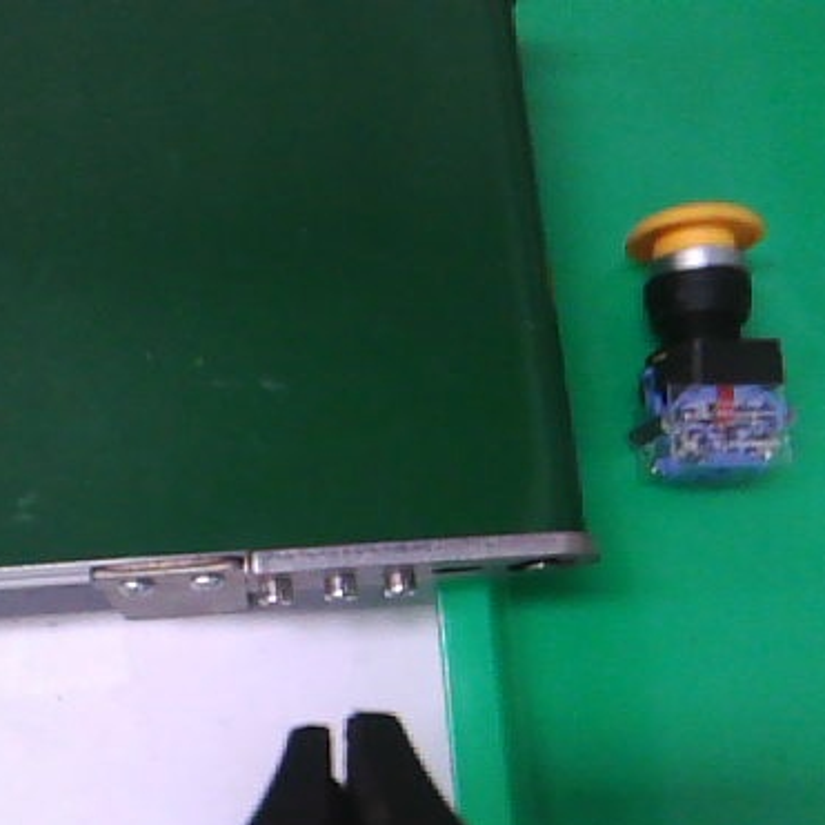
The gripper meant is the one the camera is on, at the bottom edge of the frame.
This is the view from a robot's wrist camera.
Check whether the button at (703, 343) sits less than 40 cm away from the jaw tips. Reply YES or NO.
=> YES
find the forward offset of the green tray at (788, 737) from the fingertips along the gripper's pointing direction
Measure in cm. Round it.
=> Roughly 17 cm ahead of the tips.
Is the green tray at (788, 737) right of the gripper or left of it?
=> For the green tray at (788, 737), it's right.
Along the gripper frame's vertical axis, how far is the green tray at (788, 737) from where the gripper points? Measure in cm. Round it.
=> Move the gripper 10 cm down.
